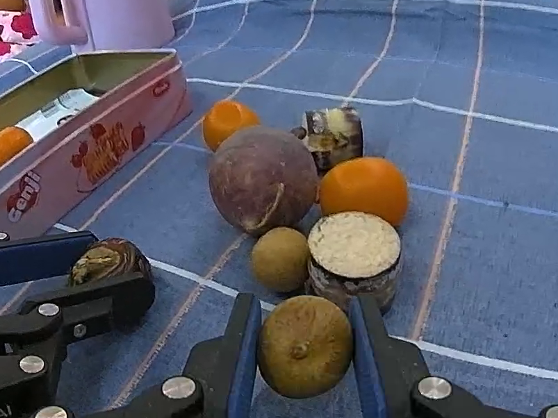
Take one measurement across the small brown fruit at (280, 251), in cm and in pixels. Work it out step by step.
Physical size ≈ 2.5 cm
Edge pixels: (280, 228), (280, 292)
Size in the image = 292 - 228 = 64 px
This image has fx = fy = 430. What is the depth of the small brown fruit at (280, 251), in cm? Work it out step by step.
Depth = focal length × physical size / size in the image = 430 × 2.5 / 64 = 16.8 cm
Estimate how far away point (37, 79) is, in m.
0.323
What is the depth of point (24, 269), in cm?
15.0
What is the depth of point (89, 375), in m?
0.140
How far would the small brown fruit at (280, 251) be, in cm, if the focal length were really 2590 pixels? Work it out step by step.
Depth = focal length × physical size / size in the image = 2590 × 2.5 / 64 = 101.2 cm
